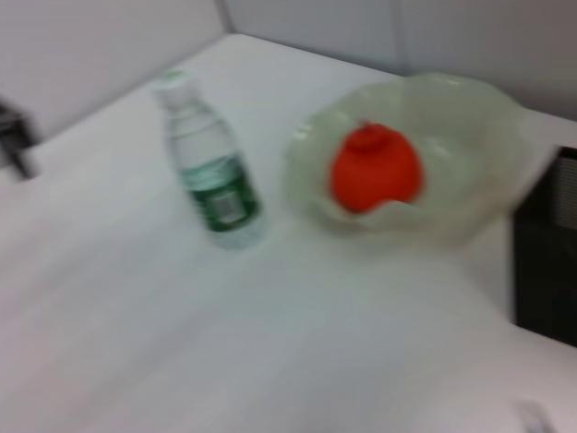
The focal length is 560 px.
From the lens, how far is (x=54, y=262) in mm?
625

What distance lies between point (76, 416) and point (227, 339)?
13.4 centimetres

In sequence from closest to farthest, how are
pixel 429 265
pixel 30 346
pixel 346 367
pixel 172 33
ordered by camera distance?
pixel 346 367
pixel 429 265
pixel 30 346
pixel 172 33

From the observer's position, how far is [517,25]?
55.2cm

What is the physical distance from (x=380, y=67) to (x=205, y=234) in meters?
0.341

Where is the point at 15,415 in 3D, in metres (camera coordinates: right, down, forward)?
(-0.230, 0.168, 0.477)

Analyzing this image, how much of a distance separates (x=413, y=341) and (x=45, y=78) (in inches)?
27.27

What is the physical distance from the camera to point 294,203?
22.80 inches

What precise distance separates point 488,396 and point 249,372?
0.176 metres

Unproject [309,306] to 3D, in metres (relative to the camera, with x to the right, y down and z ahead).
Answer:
(0.018, 0.076, 0.469)

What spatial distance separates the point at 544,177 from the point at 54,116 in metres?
0.748

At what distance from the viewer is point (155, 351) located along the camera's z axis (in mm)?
483

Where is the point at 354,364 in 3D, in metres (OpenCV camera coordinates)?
(0.049, 0.110, 0.415)

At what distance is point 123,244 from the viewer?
2.013 feet

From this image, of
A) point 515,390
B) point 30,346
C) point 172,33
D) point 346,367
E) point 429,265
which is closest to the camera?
point 515,390

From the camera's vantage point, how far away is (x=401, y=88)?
0.587 meters

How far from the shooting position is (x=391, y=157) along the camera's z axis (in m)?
0.503

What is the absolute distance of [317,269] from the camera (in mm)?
499

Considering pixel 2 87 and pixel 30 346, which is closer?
pixel 30 346

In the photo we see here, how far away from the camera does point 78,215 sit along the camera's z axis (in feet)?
2.245

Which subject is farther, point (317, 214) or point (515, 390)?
point (317, 214)

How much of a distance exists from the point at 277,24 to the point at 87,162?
0.356 metres
